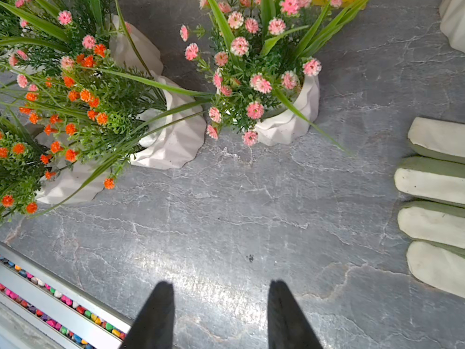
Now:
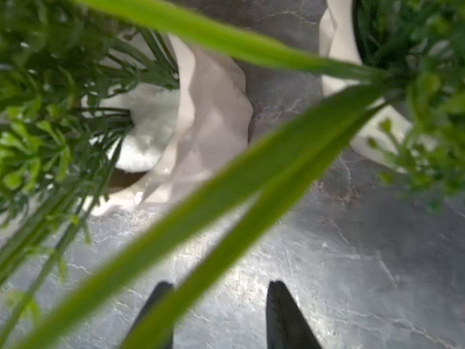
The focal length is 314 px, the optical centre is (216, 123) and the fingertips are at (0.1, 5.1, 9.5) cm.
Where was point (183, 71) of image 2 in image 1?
[168, 102]
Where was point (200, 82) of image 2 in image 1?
[175, 106]
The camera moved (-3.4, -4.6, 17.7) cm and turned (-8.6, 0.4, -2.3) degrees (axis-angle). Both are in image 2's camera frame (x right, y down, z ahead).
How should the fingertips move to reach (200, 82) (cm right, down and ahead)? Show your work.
Match in image 1: (175, 106)
Lens distortion: small
Without the rotation = (175, 106) rotated by (8.6, -0.4, 2.3) degrees = (174, 56)
Parallax in x = 174 - 200 = -26 px
Pixels from centre = 174 - 216 = -42 px
Depth = (focal length * move right - pixels from centre * move ahead) / parallax = (314 * (-3.4) - (-42) * 17.7) / (-26) = (-1067.6 - (-743.4)) / (-26) = -324.2 / (-26) = 12.5 cm
Right of the camera = (x - centre x) * depth / focal length = (200 - 216) * 12.5 / 314 = -0.6 cm
Down from the camera = (y - centre y) * depth / focal length = (82 - 123) * 12.5 / 314 = -1.6 cm
Offset = (right, down, depth) - fingertips = (-0.6, -1.6, 12.5) - (0.1, 5.1, 9.5) = (-0.7, -6.7, 3.0) cm
Between the fingers? no
